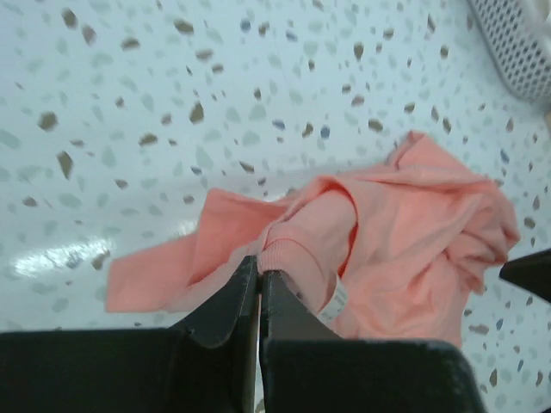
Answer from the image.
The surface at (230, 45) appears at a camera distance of 38.3 centimeters.
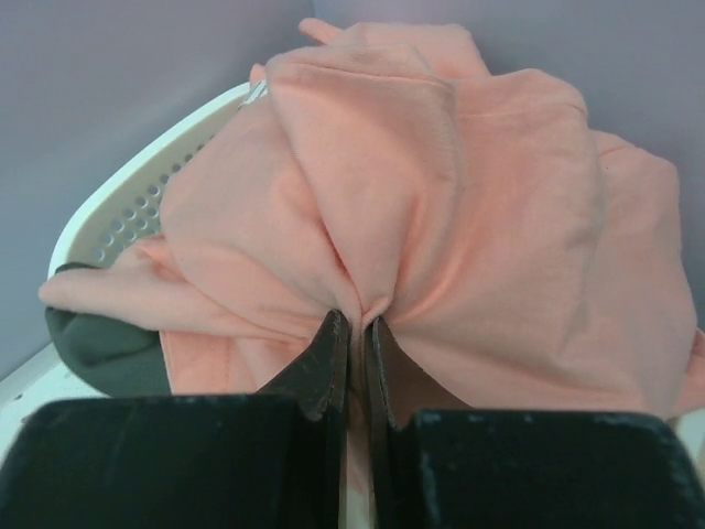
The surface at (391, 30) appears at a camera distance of 21.8 centimeters.
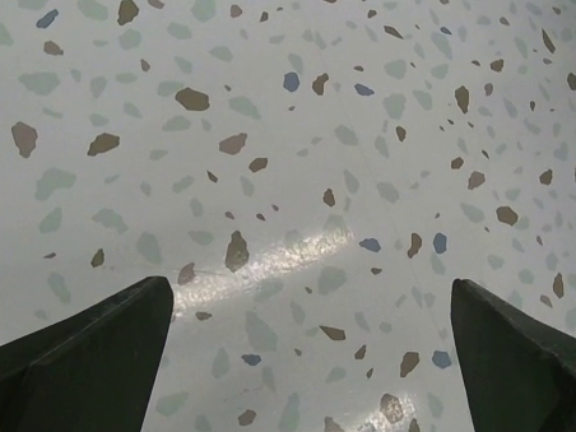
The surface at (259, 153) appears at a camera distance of 32.8 centimeters.
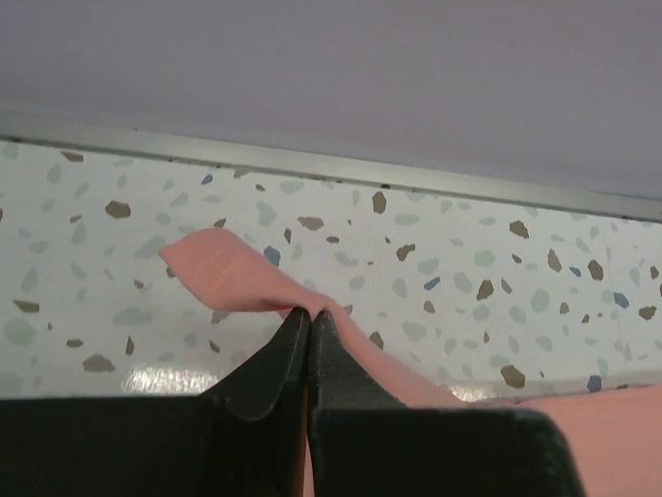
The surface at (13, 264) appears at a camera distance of 29.5 centimeters.
